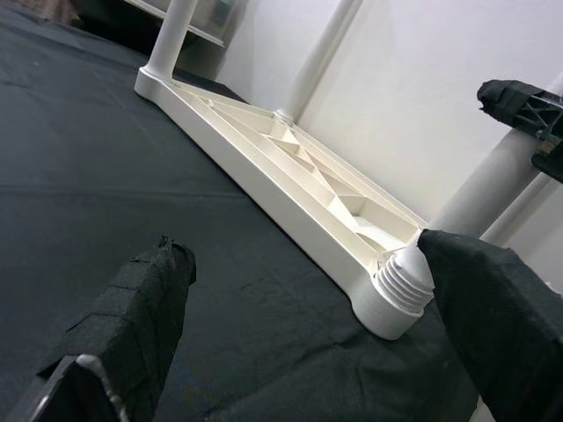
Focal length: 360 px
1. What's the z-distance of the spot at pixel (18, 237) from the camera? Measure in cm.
21.9 cm
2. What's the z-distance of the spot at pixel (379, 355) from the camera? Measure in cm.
30.2 cm
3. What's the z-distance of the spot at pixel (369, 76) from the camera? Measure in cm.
77.6 cm
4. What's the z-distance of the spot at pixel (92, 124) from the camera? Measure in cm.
40.4 cm
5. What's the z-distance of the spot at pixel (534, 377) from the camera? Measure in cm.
6.4 cm
